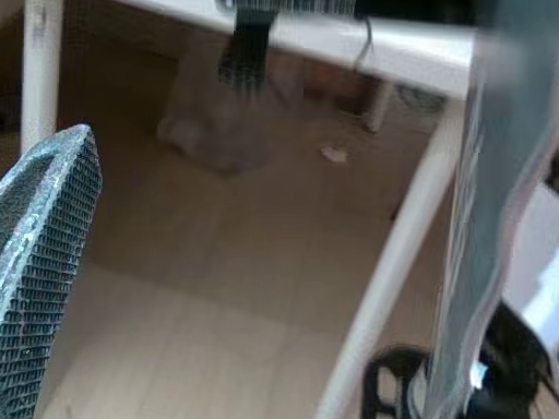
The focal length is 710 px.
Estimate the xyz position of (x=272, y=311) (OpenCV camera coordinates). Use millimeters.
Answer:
(-14, 196, 1374)

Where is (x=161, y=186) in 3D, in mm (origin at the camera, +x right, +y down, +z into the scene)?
(-257, -50, 1548)

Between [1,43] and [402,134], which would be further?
[402,134]

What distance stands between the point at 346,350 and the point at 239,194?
66.3 cm

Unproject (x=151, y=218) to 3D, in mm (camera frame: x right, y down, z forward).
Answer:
(-262, 19, 1464)

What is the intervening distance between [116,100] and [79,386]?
2.653 ft

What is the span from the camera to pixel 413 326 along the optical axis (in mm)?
1442

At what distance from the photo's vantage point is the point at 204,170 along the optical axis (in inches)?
64.11

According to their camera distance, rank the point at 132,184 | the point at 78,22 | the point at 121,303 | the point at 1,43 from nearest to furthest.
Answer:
the point at 1,43, the point at 121,303, the point at 132,184, the point at 78,22

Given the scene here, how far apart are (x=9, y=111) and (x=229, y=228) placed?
0.53m

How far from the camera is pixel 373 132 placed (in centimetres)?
197.6

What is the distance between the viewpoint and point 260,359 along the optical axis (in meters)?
1.28

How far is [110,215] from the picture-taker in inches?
56.56

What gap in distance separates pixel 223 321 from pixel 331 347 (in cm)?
21.2

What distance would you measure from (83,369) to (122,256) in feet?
0.86

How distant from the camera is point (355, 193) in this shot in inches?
68.52

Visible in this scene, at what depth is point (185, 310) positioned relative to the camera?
1316 mm

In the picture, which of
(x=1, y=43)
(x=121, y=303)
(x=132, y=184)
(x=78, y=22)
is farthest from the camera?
(x=78, y=22)

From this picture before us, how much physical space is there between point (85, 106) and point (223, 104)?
0.37 meters

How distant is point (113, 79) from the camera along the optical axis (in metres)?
1.79

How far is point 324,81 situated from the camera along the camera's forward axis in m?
1.92
